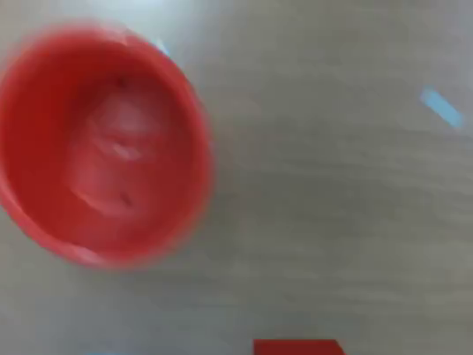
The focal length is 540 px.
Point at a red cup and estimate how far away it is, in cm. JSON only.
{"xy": [99, 156], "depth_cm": 29.4}
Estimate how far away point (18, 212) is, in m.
0.227
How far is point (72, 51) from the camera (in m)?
0.220
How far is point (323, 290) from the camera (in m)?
0.305
